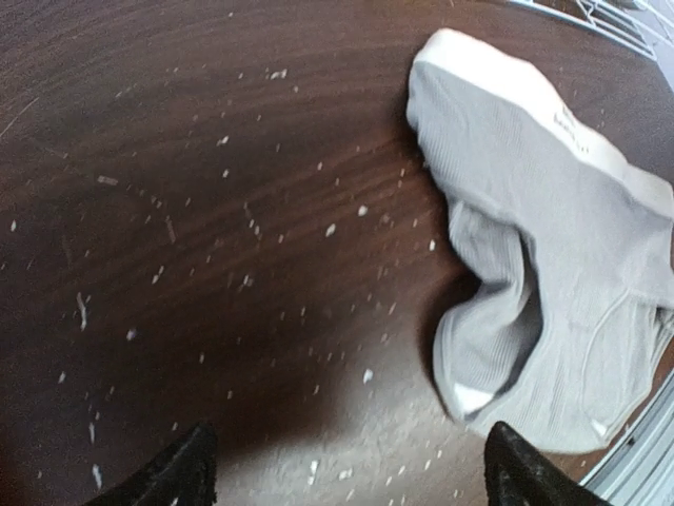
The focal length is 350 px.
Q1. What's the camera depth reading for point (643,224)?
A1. 237 mm

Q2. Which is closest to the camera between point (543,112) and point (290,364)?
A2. Point (290,364)

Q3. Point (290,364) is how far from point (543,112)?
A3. 237 mm

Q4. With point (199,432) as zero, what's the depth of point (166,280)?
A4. 59 mm

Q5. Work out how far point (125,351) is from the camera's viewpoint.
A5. 133 mm

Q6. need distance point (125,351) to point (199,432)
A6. 76 mm

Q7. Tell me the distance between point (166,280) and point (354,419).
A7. 106 mm

